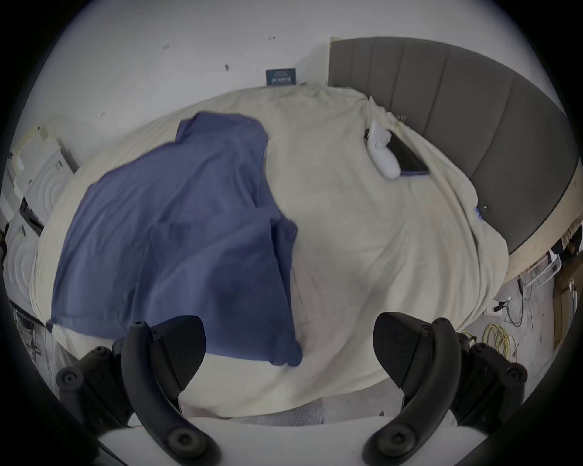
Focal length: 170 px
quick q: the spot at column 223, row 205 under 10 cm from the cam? No.
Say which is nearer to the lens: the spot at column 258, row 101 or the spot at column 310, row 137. The spot at column 310, row 137.
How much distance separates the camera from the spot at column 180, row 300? 15.2 cm.
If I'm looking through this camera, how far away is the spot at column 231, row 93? 70.2 cm.
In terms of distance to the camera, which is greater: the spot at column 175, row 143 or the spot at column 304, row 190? The spot at column 175, row 143.
